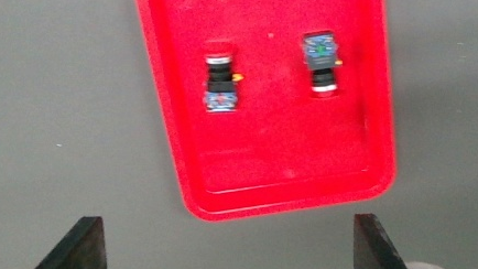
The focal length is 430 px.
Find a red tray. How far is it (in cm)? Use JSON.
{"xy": [294, 149], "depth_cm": 53.9}
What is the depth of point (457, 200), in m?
0.564
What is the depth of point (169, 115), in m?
0.500
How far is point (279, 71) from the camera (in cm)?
51.0
